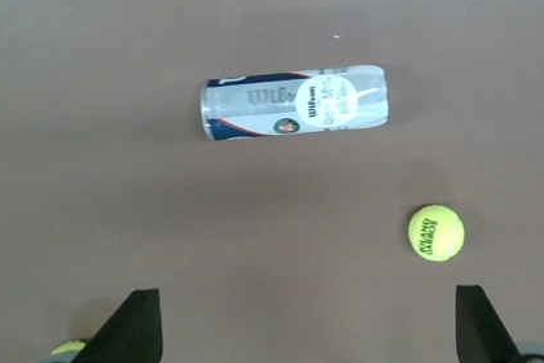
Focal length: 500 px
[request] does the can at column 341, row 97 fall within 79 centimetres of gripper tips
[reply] yes
